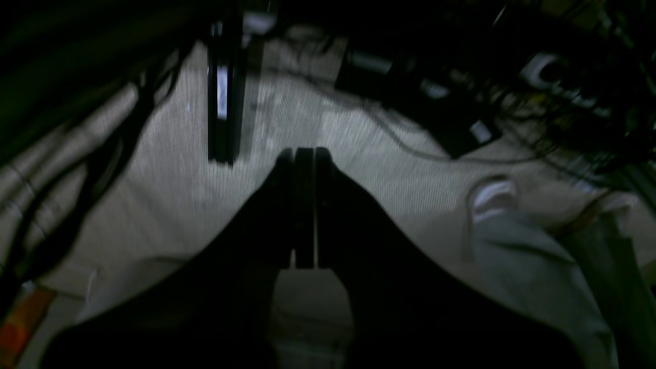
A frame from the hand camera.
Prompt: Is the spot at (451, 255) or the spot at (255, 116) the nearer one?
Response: The spot at (255, 116)

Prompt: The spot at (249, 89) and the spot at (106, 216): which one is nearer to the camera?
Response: The spot at (249, 89)

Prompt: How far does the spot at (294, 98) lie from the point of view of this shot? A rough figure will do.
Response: 56 centimeters

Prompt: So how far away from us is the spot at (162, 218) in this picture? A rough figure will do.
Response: 76 centimeters

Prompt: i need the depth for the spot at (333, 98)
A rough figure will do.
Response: 56 centimeters

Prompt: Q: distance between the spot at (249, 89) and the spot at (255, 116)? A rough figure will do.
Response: 6 centimeters

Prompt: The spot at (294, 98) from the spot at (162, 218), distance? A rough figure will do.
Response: 51 centimeters

